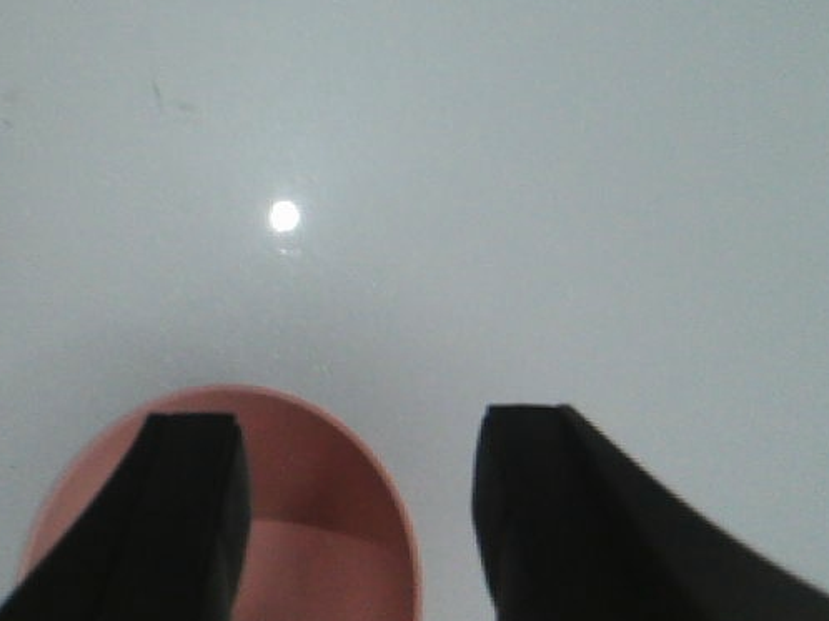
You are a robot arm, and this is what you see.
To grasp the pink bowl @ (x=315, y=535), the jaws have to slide left.
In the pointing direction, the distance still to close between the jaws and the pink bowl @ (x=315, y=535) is 15cm.
